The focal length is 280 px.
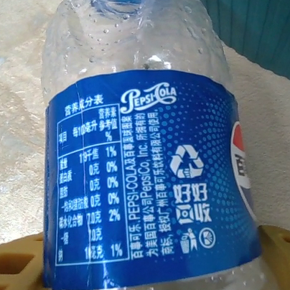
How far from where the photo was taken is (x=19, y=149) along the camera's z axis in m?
0.13

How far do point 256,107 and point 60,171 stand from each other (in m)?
0.08

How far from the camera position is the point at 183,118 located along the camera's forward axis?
0.06 meters

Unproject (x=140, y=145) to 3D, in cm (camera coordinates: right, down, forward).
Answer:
(-0.1, 0.0, 6.1)

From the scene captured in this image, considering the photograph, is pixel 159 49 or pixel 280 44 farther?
pixel 280 44

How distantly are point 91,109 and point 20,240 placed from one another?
4.5cm

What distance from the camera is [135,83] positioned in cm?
6.4

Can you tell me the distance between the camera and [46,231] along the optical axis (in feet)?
0.23

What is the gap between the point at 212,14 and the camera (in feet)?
0.34

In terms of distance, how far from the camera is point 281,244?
2.93 inches

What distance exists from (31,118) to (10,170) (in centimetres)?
2.5

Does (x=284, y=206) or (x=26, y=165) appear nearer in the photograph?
(x=284, y=206)

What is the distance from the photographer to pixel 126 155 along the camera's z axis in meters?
0.06

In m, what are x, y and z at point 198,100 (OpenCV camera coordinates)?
(0.013, -0.010, 0.065)

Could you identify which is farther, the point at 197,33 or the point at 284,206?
the point at 284,206

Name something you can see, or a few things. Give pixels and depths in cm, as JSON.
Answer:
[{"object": "blue label", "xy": [150, 182], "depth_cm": 5.9}]

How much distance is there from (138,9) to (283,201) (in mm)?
81

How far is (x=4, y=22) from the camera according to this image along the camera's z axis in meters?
0.15
